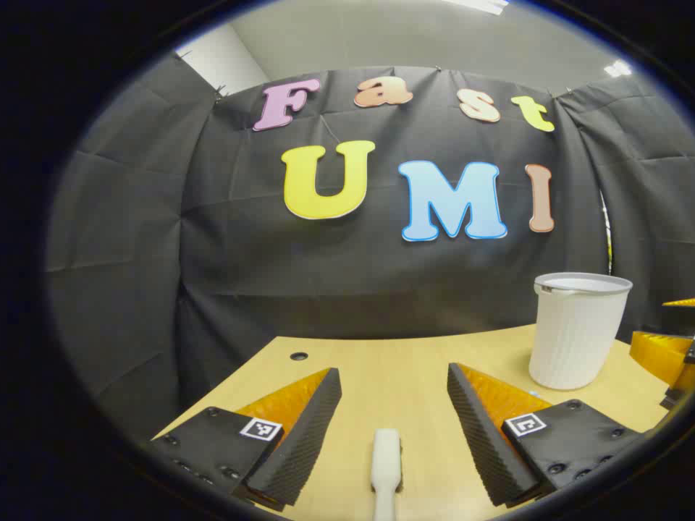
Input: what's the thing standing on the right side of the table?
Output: it's a white bin with ribbed sides.
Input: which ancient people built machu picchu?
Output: the incas
Input: The wooden desktop at column 389, row 361 and the white ribbed garbage bin at column 576, row 329: which is further from the camera? Answer in a sentence.
Output: The more distant is the wooden desktop.
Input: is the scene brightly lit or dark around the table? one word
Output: bright
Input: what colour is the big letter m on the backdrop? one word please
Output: blue
